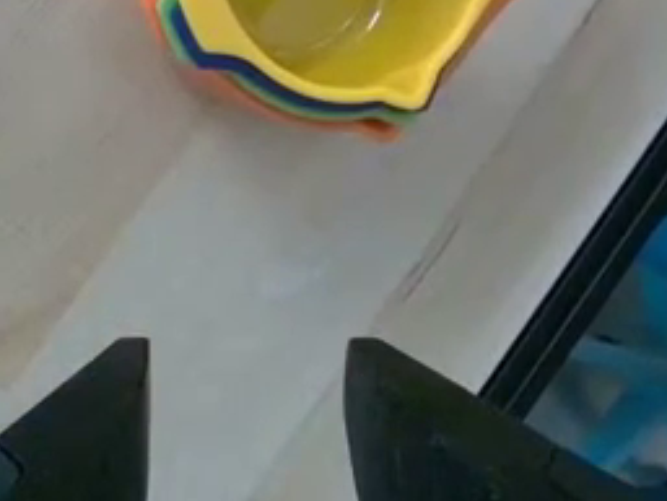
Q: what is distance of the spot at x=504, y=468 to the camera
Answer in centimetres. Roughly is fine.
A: Roughly 7 centimetres.
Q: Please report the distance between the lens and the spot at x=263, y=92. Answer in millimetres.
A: Approximately 198 millimetres.
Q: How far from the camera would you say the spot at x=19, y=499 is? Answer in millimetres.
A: The depth is 61 millimetres.
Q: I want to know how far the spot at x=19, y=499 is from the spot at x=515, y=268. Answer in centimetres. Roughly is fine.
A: I get 26 centimetres.
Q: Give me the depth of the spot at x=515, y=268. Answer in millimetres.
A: About 309 millimetres from the camera.
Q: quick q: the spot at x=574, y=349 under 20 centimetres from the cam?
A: no
